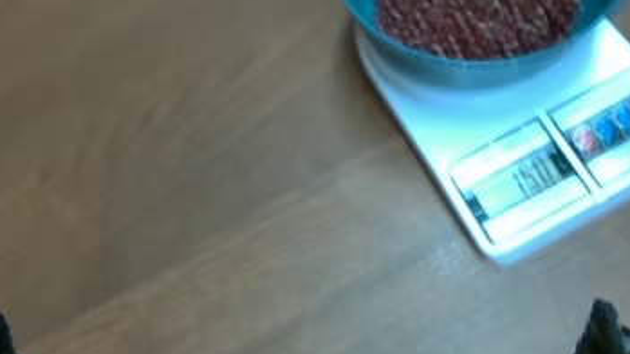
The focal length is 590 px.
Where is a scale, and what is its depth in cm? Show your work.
Location: (544, 147)
Edge pixels: (423, 161), (624, 36)
Span in pixels = √((624 - 423)² + (161 - 36)²) = 237 px
Physical span ≈ 15.5 cm
Depth = focal length · physical span / span in pixels = 590 · 15.5 / 237 = 38.6 cm
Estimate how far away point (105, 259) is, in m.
0.40
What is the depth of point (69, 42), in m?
0.49
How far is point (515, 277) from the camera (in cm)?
34.9
